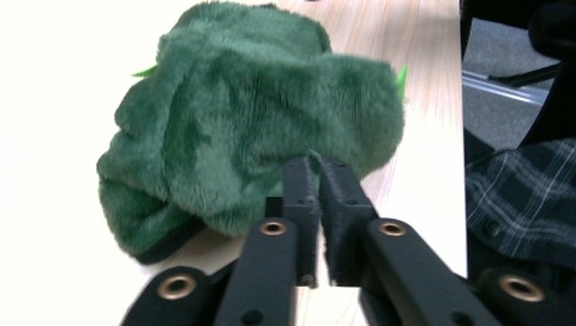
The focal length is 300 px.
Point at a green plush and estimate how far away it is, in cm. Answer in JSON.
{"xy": [249, 98], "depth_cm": 13.5}
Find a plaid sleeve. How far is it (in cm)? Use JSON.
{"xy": [520, 181], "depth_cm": 28.9}
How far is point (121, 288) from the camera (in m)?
0.152
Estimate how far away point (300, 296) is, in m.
0.157
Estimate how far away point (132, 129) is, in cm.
13.3
